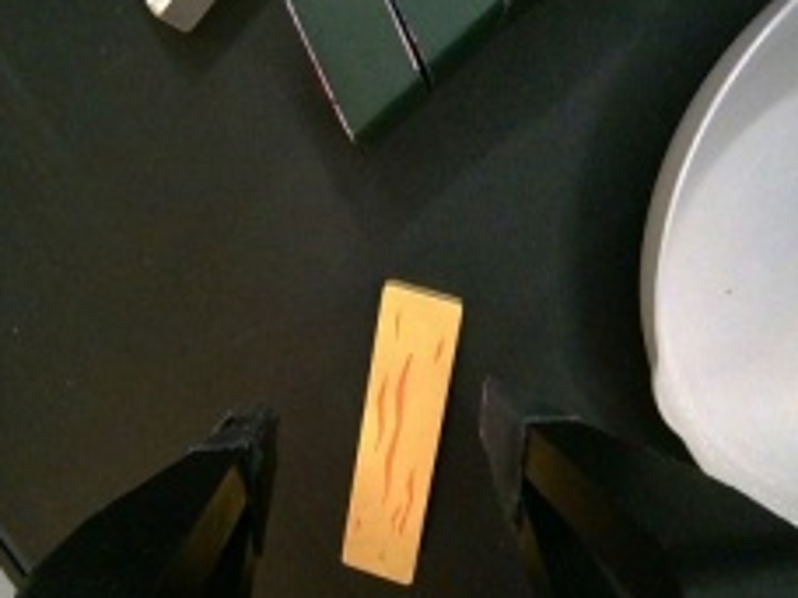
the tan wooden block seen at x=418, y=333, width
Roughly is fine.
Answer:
1 in
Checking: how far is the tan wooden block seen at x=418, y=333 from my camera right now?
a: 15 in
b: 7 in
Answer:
b
